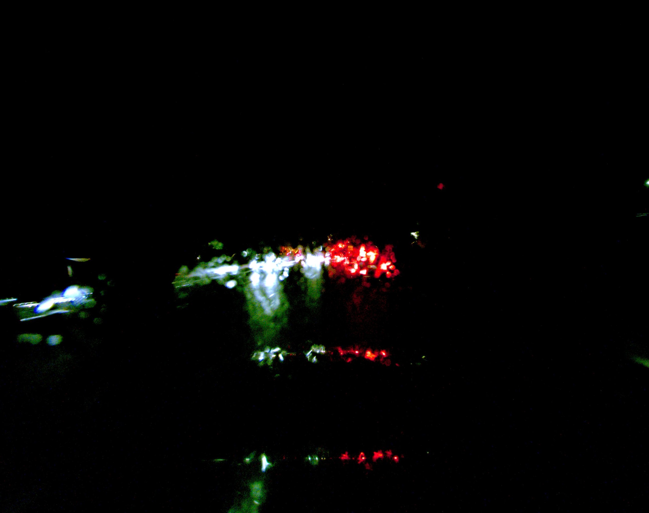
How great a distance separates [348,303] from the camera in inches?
314

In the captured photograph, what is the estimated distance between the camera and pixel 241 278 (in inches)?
683

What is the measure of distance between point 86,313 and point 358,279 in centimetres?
1023

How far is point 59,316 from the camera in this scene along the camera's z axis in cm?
544

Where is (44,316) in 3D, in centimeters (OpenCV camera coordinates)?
(-625, 133, 534)

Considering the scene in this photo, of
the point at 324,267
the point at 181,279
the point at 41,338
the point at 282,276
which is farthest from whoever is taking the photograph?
the point at 324,267

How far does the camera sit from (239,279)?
621 inches

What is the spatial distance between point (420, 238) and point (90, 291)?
2064 cm

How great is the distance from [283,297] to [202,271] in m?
9.73

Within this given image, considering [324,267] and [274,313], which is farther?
[324,267]

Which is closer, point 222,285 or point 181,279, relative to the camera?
point 181,279

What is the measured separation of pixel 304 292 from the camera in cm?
1053

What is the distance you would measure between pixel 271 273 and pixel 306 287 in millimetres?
12874

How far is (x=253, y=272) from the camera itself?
23.5 metres

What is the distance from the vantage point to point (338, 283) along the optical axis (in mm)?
13463

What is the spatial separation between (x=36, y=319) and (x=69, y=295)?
2.45ft

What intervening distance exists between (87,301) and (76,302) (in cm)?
19

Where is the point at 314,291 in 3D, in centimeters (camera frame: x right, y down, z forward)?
(-64, 158, 1055)

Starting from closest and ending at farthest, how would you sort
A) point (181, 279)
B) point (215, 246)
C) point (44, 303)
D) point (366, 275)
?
point (44, 303)
point (181, 279)
point (366, 275)
point (215, 246)

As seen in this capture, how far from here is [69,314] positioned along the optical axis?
5.48 meters

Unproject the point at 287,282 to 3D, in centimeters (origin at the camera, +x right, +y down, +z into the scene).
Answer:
(-244, 158, 1412)

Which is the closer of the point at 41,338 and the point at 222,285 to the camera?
the point at 41,338

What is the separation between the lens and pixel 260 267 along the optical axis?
2372cm
